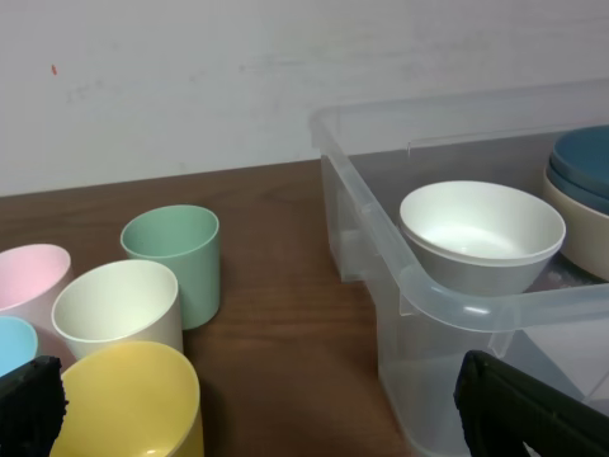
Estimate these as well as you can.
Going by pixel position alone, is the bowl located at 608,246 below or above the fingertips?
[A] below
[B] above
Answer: [B]
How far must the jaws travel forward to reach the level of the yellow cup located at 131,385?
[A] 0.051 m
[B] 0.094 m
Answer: [B]
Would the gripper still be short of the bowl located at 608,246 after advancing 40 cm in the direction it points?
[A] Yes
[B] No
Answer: [B]
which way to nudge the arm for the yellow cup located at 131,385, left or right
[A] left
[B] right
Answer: [A]
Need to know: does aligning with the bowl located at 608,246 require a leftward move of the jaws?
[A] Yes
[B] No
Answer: [B]
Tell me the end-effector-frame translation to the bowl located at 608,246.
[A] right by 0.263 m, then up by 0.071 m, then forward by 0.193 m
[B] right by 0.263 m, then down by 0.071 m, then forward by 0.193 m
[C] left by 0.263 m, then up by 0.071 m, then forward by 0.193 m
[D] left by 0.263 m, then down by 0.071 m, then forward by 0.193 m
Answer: [B]
